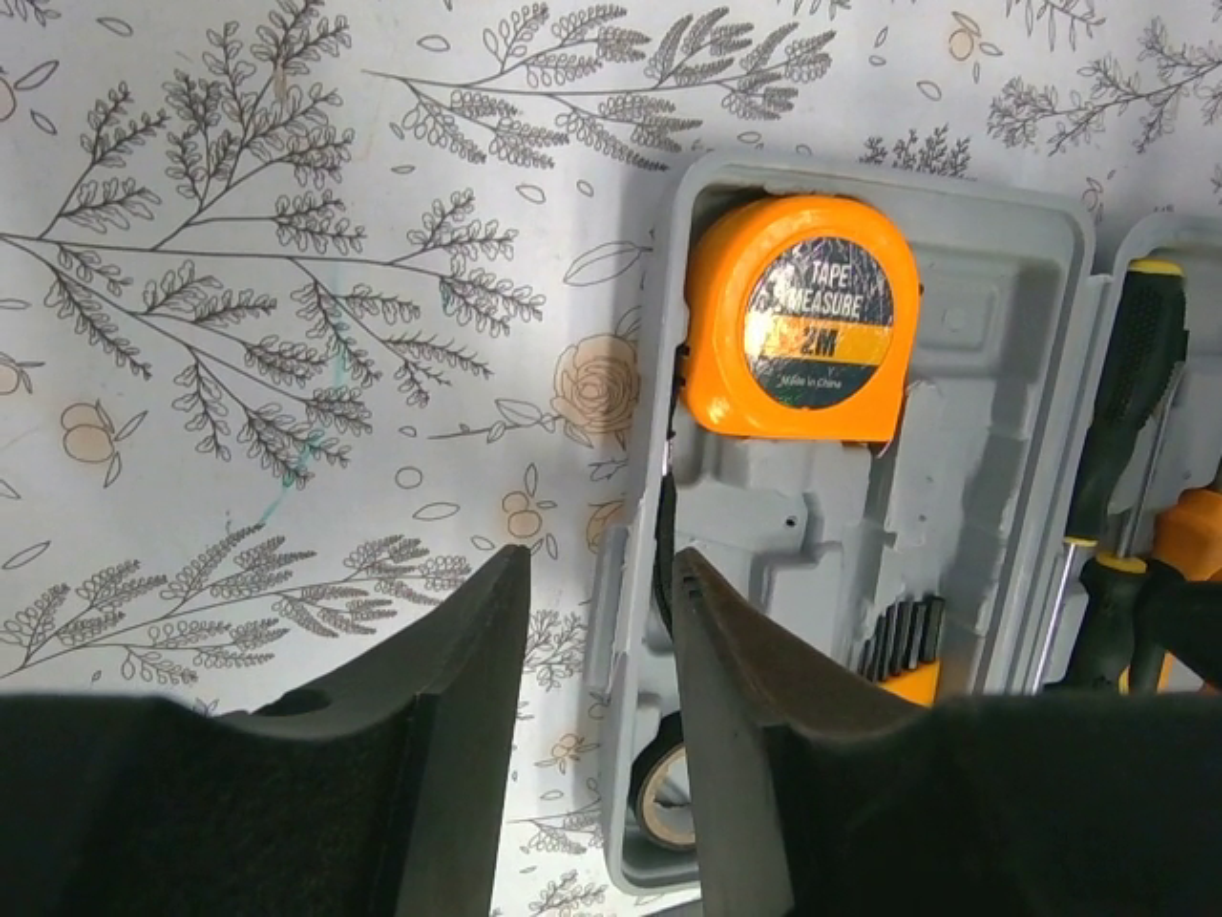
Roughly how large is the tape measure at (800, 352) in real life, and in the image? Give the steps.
Physical size ≈ 5.6 cm
Edge pixels: (798, 439), (805, 196)
Size in the image = √((805 - 798)² + (439 - 196)²) = 243 px
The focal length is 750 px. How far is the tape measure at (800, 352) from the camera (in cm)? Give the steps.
Distance from the camera = focal length × physical size / size in the image = 750 × 5.6 / 243 = 17.3 cm
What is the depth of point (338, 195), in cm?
16.3
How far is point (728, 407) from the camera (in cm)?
17.5
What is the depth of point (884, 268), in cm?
17.5
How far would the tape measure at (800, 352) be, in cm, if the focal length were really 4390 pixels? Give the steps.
Distance from the camera = focal length × physical size / size in the image = 4390 × 5.6 / 243 = 101.2 cm
